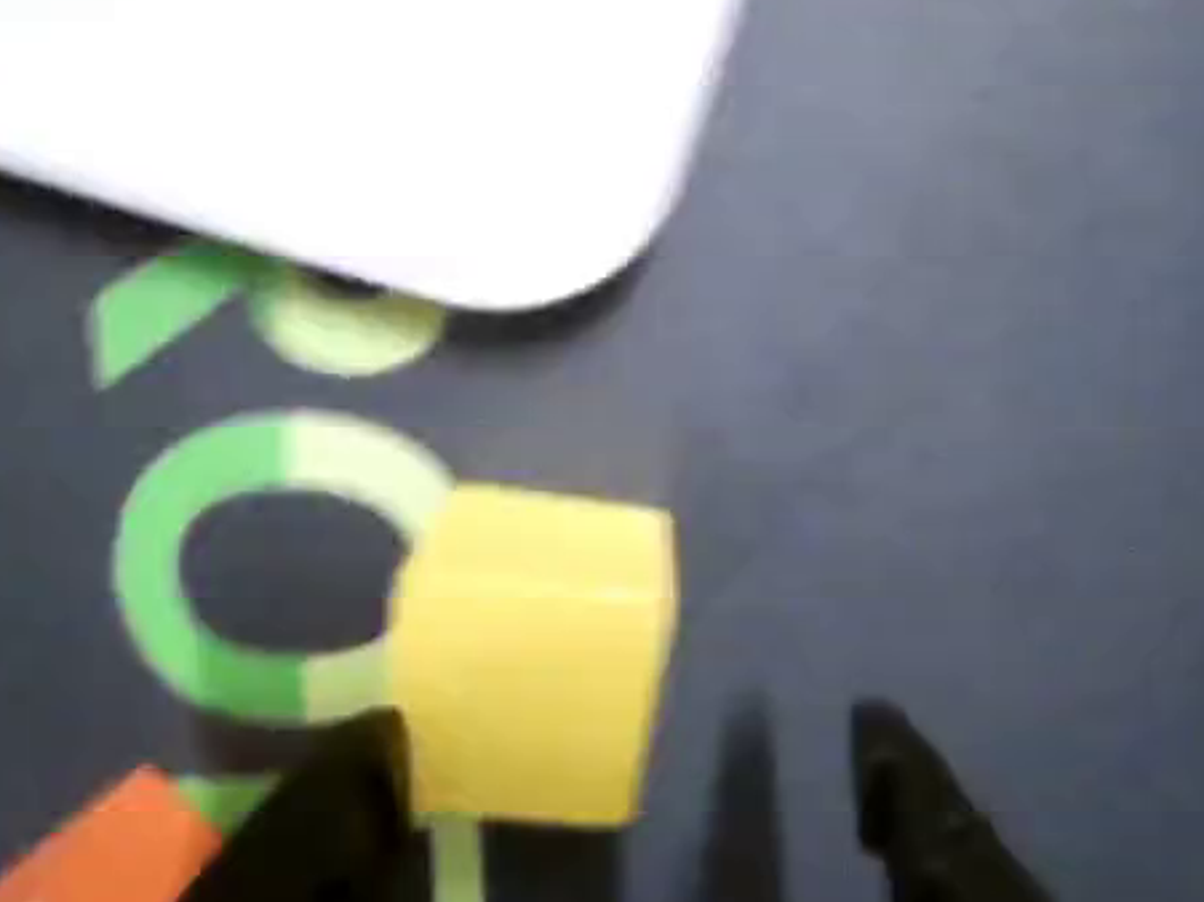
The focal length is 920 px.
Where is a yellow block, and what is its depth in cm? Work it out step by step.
Pixel: (535, 596)
Opposite edges: (515, 817), (542, 495)
Size in pixels = √((542 - 515)² + (817 - 495)²) = 323 px
Real size ≈ 3.5 cm
Distance = focal length × real size / size in pixels = 920 × 3.5 / 323 = 10.0 cm
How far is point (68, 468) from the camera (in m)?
0.11
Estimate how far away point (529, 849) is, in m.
0.13
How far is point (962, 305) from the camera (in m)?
0.12
